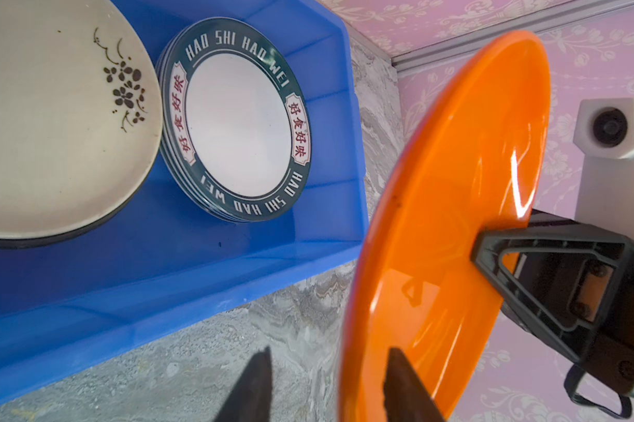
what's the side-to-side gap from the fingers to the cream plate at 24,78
6.9 inches to the left
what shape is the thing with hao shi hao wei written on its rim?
round and flat
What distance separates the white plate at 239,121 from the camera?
13.6 inches
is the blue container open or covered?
it's open at the top, with no lid on it.
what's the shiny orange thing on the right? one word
plate
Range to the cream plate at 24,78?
8.0 inches
